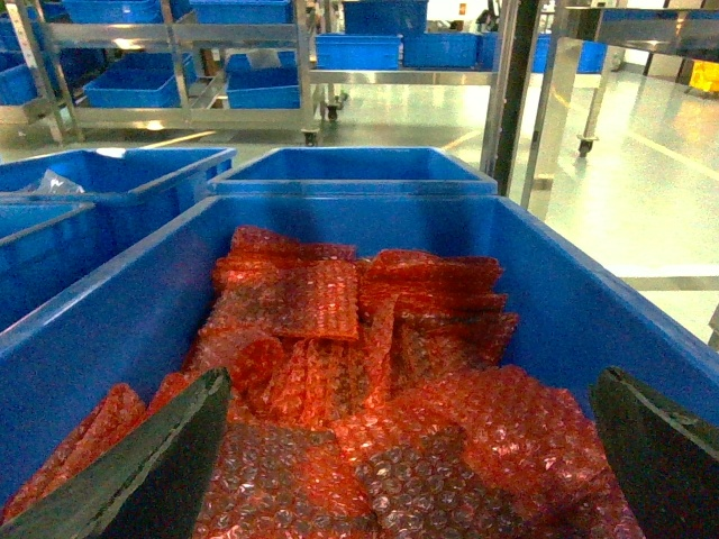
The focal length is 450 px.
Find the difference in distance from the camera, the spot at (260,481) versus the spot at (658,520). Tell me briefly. I'd say 14.3cm.
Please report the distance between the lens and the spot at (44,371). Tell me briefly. The spot at (44,371) sits about 23.2cm away.
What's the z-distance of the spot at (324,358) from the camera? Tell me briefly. The spot at (324,358) sits about 35.6cm away.
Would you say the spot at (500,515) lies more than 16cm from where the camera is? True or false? true
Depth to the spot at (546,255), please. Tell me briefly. Estimated at 37.6cm.
